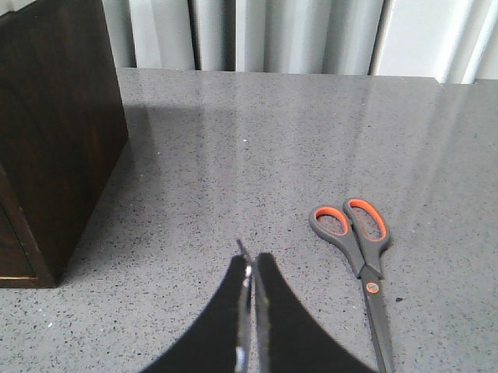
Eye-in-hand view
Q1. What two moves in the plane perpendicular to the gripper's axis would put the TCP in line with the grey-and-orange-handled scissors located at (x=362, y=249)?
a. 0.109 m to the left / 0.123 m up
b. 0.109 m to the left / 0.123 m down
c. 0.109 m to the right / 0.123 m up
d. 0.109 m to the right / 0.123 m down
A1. d.

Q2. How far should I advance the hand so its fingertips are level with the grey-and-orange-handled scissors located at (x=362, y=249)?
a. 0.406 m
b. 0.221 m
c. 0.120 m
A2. b.

